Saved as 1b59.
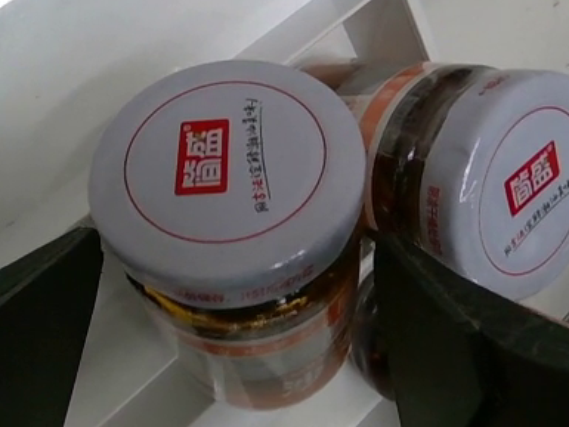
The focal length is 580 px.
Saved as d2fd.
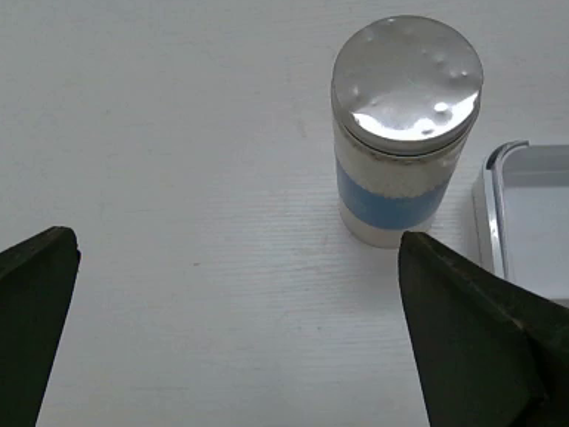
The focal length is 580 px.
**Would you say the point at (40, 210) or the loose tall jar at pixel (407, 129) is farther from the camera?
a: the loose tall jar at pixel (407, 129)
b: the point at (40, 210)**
b: the point at (40, 210)

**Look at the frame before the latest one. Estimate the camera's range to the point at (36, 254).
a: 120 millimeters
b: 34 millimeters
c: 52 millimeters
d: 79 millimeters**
a: 120 millimeters

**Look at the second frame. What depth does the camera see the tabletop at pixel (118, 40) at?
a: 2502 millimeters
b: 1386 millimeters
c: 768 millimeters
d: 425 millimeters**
d: 425 millimeters

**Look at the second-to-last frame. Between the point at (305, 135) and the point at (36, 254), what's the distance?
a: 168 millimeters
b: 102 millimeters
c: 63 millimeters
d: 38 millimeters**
c: 63 millimeters

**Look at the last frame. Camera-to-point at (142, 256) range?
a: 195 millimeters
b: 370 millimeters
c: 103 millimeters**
b: 370 millimeters

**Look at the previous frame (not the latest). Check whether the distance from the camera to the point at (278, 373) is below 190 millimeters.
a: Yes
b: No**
a: Yes

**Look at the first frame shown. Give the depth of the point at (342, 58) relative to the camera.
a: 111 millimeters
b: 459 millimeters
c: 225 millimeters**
c: 225 millimeters

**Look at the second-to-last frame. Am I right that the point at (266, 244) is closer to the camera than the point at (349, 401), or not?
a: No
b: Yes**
b: Yes

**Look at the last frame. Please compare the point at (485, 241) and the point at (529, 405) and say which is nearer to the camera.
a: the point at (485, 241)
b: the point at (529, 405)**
b: the point at (529, 405)

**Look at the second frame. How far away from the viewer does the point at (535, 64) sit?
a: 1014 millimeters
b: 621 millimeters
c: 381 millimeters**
c: 381 millimeters

